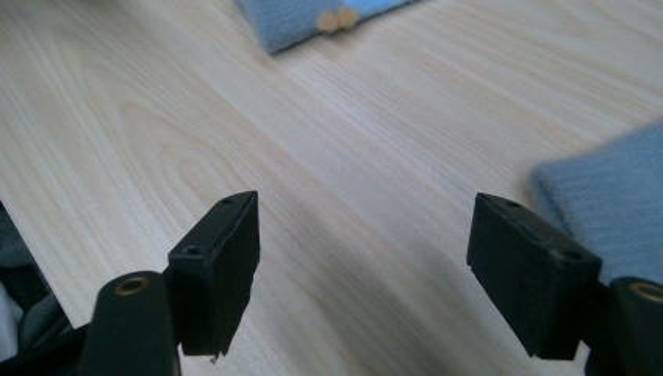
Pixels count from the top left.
Question: For my depth test, please say which of point [236, 75] and point [491, 159] is the farther object.
Answer: point [236, 75]

Question: Say the depth of the grey-blue cuff @ [618, 212].
Answer: 10.5 cm

Question: How distant is the grey-blue cuff @ [618, 212] from point [368, 119]?
Answer: 9.3 cm

Question: How far into the scene is point [33, 143], counting from the camera?
Answer: 16.7 cm

